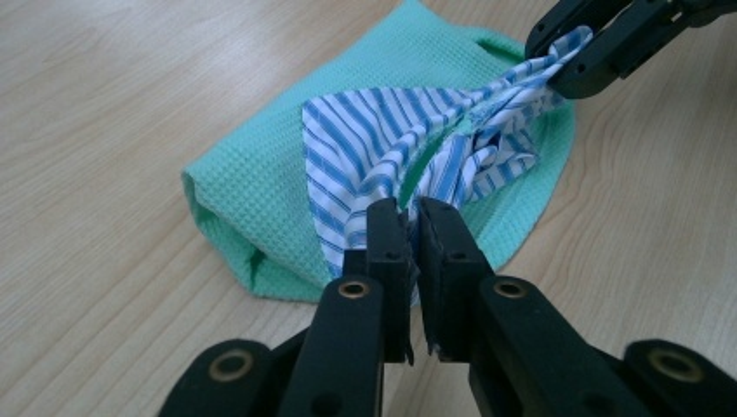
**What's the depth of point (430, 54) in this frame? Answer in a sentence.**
Point (430, 54) lies at roughly 7.7in from the camera.

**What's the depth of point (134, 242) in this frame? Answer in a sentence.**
Point (134, 242) lies at roughly 6.3in from the camera.

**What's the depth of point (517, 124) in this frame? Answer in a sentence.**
Point (517, 124) lies at roughly 6.6in from the camera.

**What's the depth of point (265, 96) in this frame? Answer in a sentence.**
Point (265, 96) lies at roughly 7.9in from the camera.

